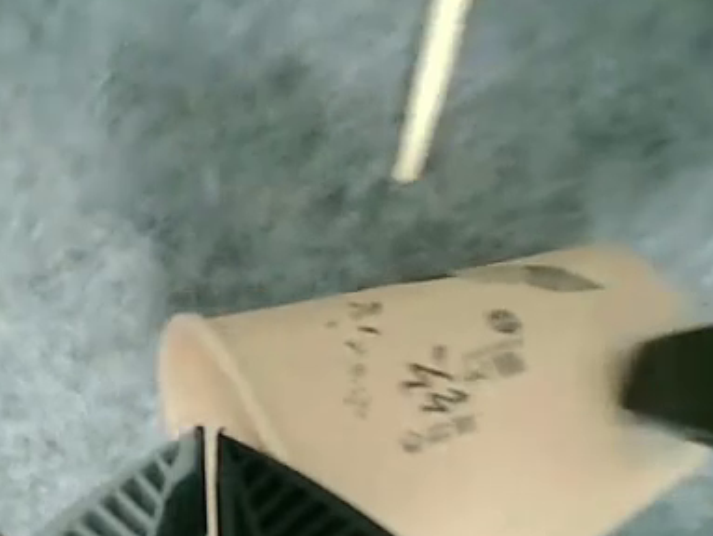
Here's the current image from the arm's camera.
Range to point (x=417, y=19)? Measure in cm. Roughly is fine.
17 cm
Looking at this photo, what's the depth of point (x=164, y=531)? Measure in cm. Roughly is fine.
10 cm
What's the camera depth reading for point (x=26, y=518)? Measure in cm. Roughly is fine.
21 cm
